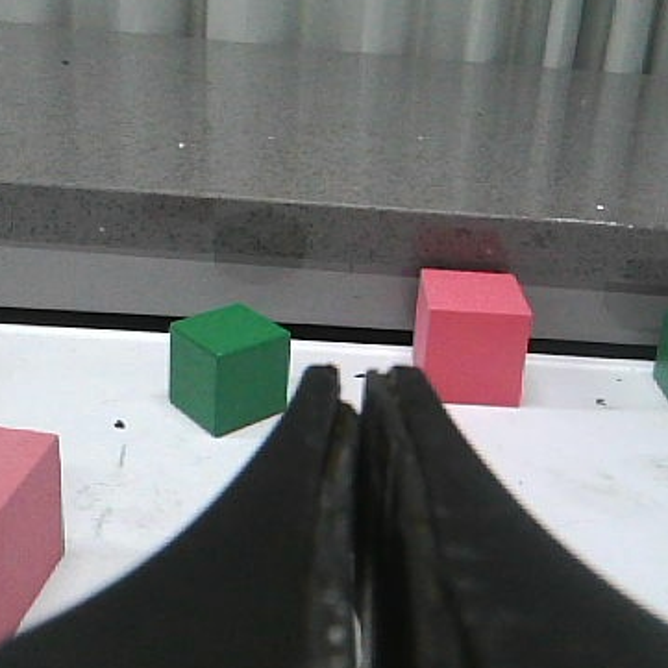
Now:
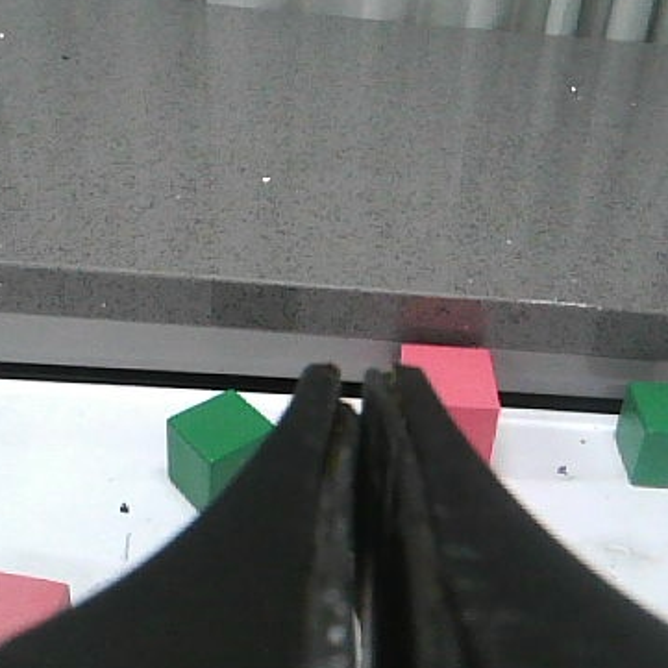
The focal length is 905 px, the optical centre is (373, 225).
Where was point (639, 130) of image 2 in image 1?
[648, 122]
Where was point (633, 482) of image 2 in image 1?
out of view
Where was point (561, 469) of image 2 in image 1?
[599, 401]
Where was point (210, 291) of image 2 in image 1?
[215, 212]
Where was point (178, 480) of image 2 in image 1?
[180, 399]
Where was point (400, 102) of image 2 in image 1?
[405, 98]
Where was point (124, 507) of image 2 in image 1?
[120, 424]
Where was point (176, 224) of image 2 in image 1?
[179, 162]
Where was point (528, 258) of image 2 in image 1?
[549, 193]
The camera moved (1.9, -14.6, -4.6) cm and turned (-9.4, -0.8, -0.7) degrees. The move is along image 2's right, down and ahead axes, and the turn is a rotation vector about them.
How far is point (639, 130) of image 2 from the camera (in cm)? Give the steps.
Match in image 1: (648, 122)
Lens distortion: small
With the camera's turn undone = (648, 122) rotated by (9.4, 0.8, 0.7) degrees = (673, -30)
Shift in y = -30 − 130 = -160 px
Pixels from centre = -30 − 225 = -255 px
Depth = (focal length × move down − pixels from centre × move ahead) ÷ shift = (905 × (-14.6) − (-255) × (-4.6)) ÷ (-160) = (-13213 − 1173) ÷ (-160) = -14386 ÷ (-160) = 89.9 cm
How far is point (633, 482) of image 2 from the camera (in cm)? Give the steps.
Match in image 1: out of view, so can't triangulate
Depth ≈ 59.8 cm
